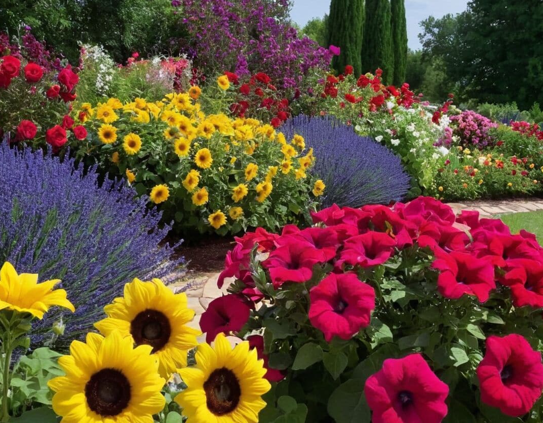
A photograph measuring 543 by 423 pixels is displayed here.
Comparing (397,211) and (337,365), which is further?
(397,211)

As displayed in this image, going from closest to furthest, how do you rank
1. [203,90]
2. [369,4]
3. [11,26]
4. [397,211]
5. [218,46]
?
[397,211]
[203,90]
[218,46]
[11,26]
[369,4]

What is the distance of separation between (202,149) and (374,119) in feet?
13.4

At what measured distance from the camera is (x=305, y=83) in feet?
26.5

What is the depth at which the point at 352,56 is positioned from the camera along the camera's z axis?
16583mm

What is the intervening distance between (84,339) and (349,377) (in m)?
1.13

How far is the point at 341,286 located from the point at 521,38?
2757cm

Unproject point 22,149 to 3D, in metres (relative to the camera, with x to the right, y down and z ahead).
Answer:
(-1.97, -0.49, 4.09)

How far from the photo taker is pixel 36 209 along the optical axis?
1986 millimetres

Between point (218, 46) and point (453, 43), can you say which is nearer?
point (218, 46)

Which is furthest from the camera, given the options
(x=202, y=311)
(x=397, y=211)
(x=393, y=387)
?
(x=202, y=311)

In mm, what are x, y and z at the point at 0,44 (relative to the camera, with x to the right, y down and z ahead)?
(-3763, -2319, 7148)

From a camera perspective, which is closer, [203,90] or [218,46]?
[203,90]

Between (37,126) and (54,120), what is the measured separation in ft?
0.49

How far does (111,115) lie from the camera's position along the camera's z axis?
386cm

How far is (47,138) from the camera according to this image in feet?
12.1

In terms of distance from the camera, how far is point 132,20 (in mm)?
14733

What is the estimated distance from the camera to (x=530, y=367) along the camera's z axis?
1161 mm

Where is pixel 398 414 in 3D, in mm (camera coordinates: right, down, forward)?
(262, 418, 1075)

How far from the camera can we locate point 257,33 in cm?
1031

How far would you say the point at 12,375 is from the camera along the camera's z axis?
3.99ft

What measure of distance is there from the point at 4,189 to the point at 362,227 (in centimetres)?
142

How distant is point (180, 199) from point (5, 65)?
1.59 m
